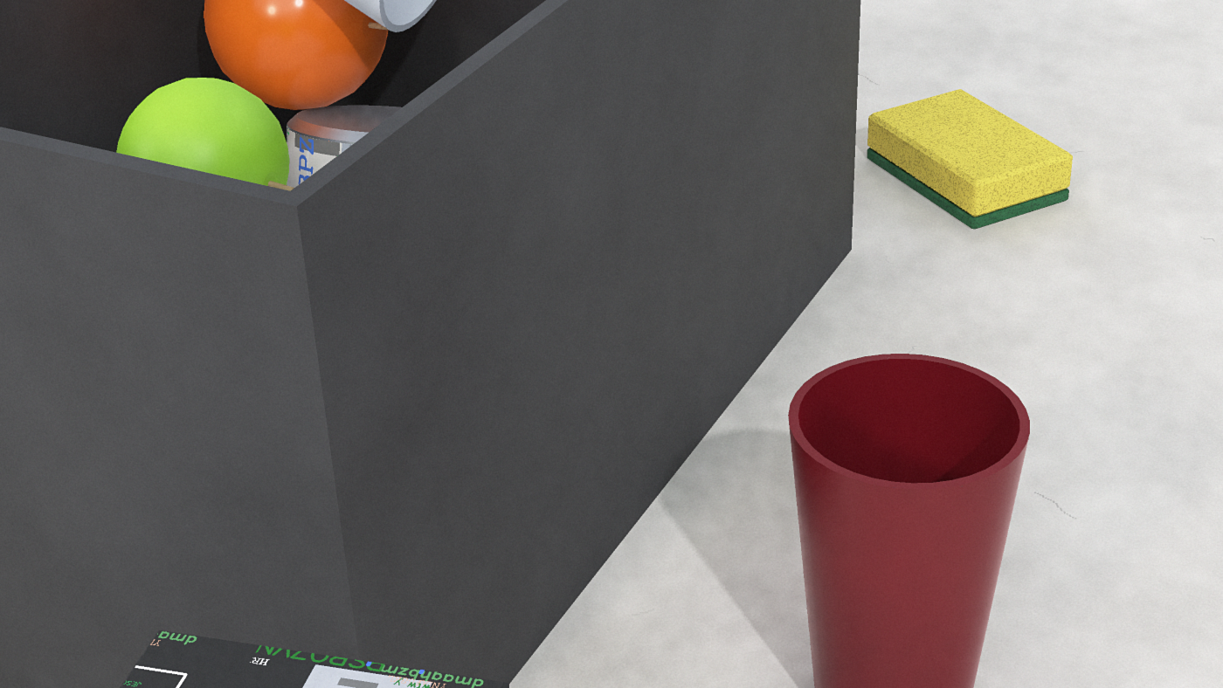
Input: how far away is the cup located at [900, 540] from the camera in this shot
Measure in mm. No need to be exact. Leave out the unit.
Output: 552
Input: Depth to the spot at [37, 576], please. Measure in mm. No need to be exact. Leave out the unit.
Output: 599
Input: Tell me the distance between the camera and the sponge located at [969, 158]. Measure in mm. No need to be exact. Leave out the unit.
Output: 902
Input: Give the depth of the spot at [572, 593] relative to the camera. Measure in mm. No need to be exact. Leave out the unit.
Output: 674
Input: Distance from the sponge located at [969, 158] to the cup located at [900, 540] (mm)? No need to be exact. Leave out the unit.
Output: 388
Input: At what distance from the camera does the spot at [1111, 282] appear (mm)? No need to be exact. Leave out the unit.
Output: 850
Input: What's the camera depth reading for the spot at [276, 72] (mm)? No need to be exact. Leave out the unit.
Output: 826
